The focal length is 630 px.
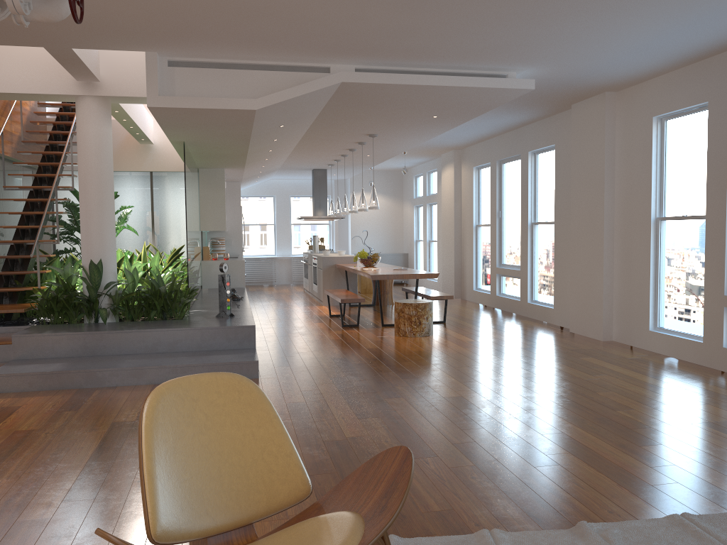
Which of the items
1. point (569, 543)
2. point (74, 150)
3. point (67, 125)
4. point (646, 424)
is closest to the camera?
point (569, 543)

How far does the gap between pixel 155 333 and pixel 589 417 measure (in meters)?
3.75

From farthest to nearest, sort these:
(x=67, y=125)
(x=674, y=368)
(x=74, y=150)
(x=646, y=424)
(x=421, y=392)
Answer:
(x=74, y=150) > (x=67, y=125) > (x=674, y=368) > (x=421, y=392) > (x=646, y=424)

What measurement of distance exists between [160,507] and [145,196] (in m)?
9.24

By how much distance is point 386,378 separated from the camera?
528 centimetres

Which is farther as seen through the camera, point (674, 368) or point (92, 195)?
point (92, 195)

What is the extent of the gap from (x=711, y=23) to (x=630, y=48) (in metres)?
0.69

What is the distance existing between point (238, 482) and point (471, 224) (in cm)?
935

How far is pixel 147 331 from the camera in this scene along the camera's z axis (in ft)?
18.7

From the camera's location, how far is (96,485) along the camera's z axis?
10.1 ft

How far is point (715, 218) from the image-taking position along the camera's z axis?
17.9ft

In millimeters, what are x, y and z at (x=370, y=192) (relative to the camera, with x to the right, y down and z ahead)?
(162, -1915, 15097)

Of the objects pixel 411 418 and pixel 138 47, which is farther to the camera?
pixel 138 47

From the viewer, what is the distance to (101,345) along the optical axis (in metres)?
5.63

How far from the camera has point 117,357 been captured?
18.2ft

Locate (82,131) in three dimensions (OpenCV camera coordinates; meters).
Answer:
(-2.73, -1.37, 6.10)

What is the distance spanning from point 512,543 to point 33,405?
3.65 metres

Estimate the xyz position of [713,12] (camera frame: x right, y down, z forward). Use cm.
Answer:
(240, -179, 433)

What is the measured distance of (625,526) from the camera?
8.48 feet

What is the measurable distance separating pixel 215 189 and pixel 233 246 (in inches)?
106

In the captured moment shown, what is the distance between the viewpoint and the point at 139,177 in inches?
407

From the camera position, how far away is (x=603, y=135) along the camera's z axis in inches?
269

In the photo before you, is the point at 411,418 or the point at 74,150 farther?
the point at 74,150
